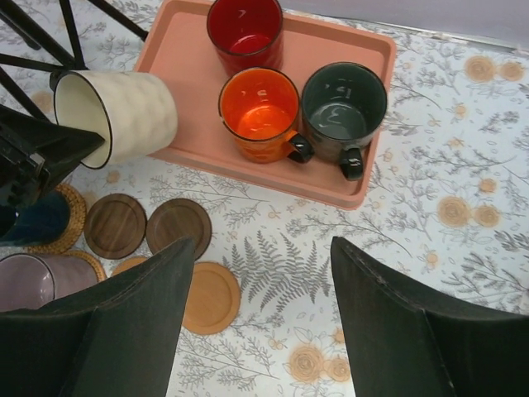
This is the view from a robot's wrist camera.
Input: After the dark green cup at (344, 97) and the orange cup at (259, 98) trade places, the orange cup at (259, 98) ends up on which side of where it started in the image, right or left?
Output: right
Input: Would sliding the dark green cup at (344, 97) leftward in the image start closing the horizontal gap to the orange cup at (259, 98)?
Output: yes
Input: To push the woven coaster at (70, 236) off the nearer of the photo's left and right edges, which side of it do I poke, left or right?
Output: right
